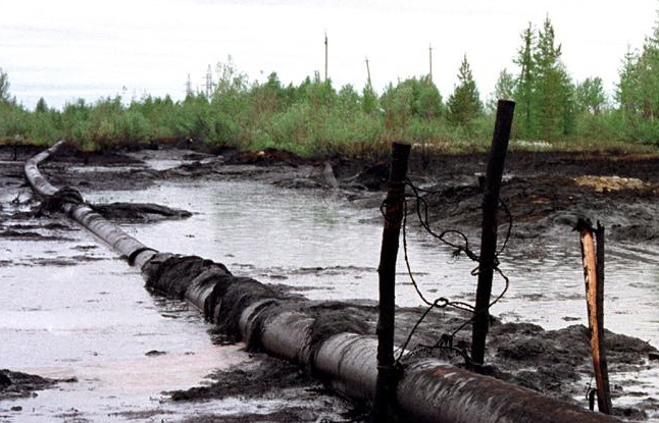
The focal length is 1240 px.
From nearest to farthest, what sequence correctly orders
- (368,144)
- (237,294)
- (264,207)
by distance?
(237,294) → (264,207) → (368,144)

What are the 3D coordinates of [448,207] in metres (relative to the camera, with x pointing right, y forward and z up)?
(2.43, 25.31, 0.08)

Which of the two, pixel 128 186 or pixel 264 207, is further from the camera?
pixel 128 186

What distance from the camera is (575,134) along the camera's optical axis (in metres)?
65.4

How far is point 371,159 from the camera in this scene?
42282mm

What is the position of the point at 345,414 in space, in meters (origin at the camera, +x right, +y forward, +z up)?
(0.10, 7.91, -1.30)

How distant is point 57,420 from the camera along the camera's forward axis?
7.67m

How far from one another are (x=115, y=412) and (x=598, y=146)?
155ft

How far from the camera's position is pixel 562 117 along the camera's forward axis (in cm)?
6488

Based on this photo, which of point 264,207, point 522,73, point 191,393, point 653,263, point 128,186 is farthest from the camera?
point 522,73

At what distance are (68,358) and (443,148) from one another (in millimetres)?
39836

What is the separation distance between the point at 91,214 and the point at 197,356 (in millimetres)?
12624

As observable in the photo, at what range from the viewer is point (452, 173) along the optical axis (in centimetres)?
3997

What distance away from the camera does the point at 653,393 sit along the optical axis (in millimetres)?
8359

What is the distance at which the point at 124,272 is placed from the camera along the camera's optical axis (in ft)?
51.8

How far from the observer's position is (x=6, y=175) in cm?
3756

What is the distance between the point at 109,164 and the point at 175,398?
4076 cm

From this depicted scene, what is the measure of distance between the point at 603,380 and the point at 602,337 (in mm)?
236

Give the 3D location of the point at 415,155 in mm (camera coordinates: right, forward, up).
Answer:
(3157, 45313, 2055)

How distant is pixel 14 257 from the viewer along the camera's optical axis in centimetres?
1731

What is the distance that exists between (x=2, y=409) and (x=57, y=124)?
63.0 m

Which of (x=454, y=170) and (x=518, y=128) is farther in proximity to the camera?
(x=518, y=128)

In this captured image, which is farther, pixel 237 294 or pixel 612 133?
pixel 612 133
